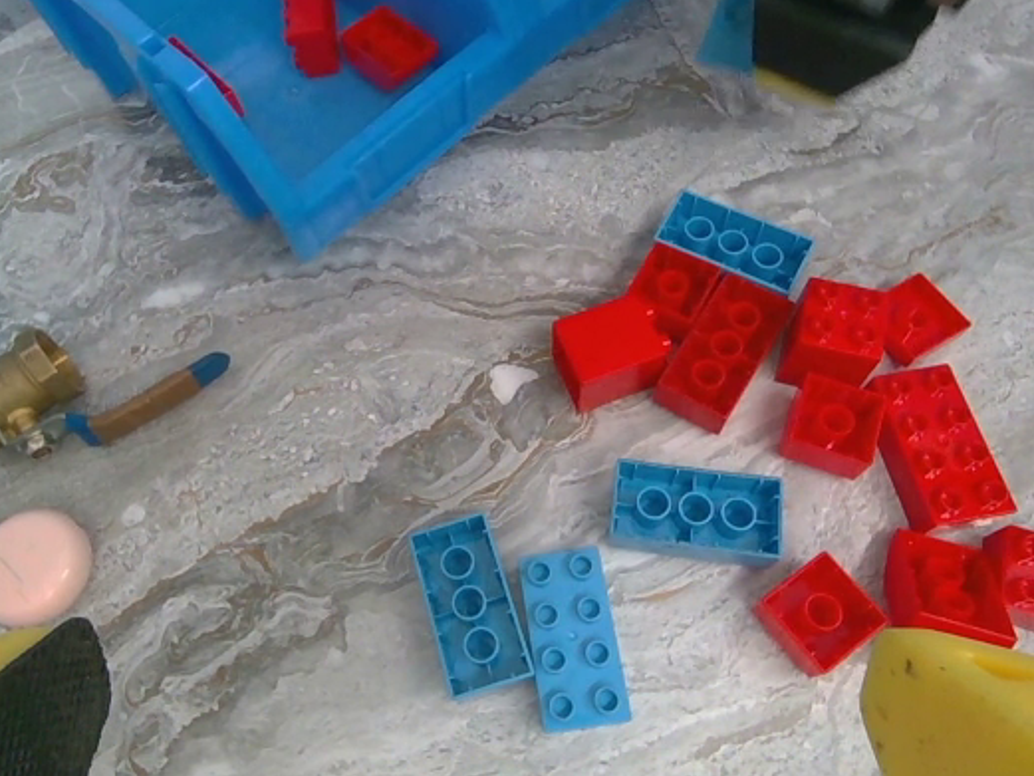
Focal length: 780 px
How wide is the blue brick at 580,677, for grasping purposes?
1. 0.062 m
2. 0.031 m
2
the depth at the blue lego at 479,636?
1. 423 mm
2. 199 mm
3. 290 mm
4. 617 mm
3
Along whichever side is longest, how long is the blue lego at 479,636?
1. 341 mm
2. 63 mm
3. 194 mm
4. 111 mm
2
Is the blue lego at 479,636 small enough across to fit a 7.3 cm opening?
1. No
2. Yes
2
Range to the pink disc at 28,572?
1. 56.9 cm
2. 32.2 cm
2
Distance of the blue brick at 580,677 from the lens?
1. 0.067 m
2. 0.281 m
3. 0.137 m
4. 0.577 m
2
